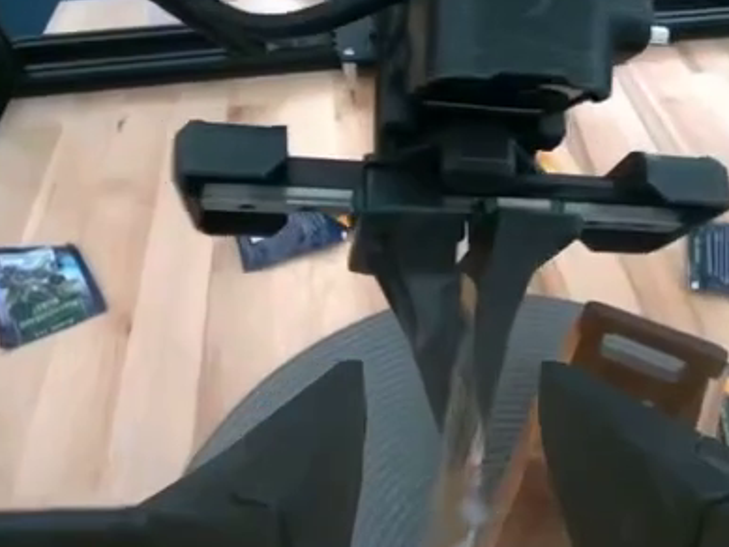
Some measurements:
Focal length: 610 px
Estimate, in the real 3D scene, the distance from pixel column 641, row 298 to pixel column 624, row 319. (in centimetres)
10.1 centimeters.
Pixel column 375, row 251 is how far from the camera? (in centimetres)
20.5 centimeters.
What's the spatial distance between pixel column 171, row 444 and pixel column 119, row 336? (in centimetres)
8.8 centimeters.
Estimate depth: pixel column 171, row 444. (in centimetres)
33.5 centimeters.
dist pixel column 79, row 255 to pixel column 375, row 251? (in centimetres)
29.5 centimeters.
how far away is pixel column 119, row 336 from the camera in this shot
(in centimetres)
38.6 centimeters.
